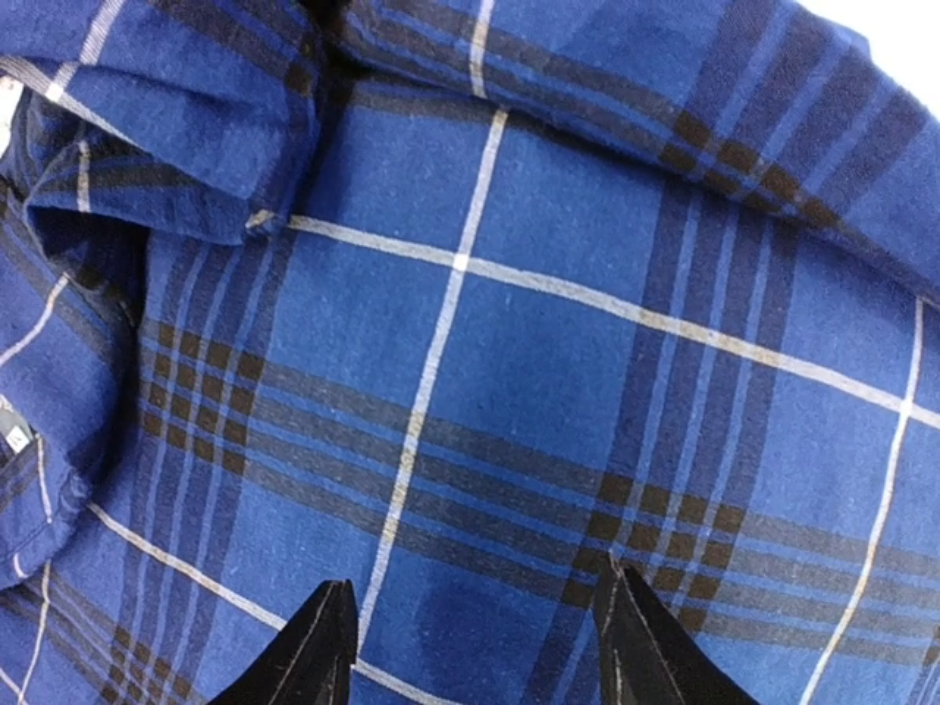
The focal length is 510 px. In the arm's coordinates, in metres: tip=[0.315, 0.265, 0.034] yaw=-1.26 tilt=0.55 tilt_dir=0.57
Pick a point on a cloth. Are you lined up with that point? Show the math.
Cloth: at (435, 304)
Where the gripper would land: (475, 572)
Gap right in the picture ~ -0.009 m
Gap up in the picture ~ 0.064 m
Picture right, in the arm's axes = (cos(yaw), sin(yaw)) = (cos(-1.26), sin(-1.26)) = (0.306, -0.952)
Picture up, in the arm's axes = (-sin(yaw), cos(yaw)) = (0.952, 0.306)
Move = gap right * picture right + gap up * picture up = -0.009 * (0.306, -0.952) + 0.064 * (0.952, 0.306) = (0.058, 0.028) m
Target = tip + move = (0.315, 0.265) + (0.058, 0.028) = (0.373, 0.293) m
Distance to move = sqrt(0.058**2 + 0.028**2) = 0.064 m
Lined up (within 0.02 m)? 0.064 >= 0.02, so no
